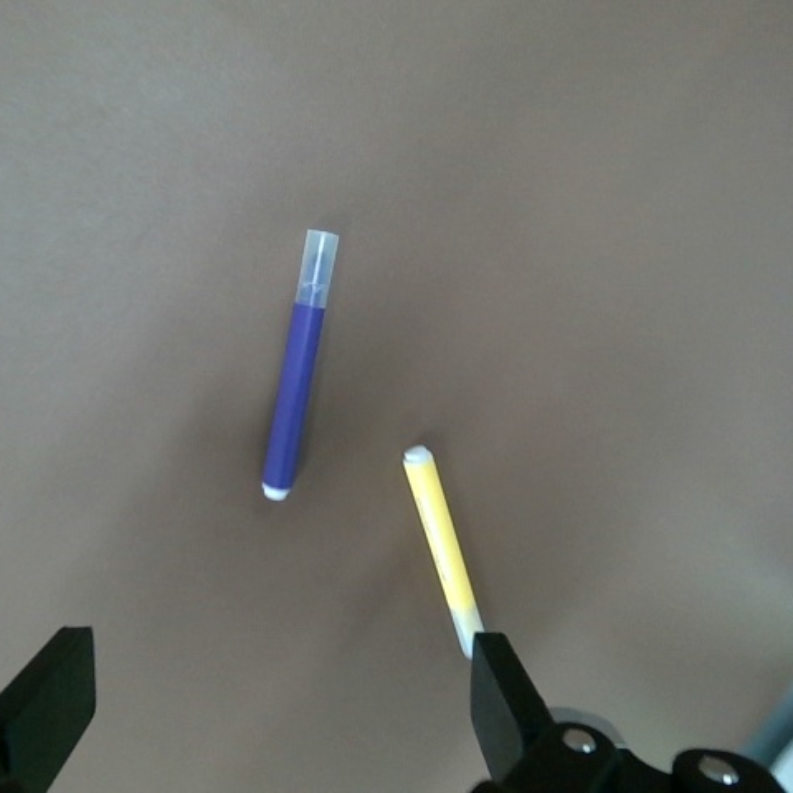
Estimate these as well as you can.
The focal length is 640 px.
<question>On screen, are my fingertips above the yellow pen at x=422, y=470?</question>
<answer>No.</answer>
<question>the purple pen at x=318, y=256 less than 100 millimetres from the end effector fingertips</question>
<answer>No.</answer>
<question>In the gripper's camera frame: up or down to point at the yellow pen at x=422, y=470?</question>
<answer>Up.</answer>
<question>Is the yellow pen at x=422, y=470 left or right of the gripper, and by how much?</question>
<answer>60 millimetres right.</answer>
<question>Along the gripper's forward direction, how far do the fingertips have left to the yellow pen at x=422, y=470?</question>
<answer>Around 172 millimetres.</answer>
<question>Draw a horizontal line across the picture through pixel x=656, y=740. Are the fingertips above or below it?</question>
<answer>Above.</answer>
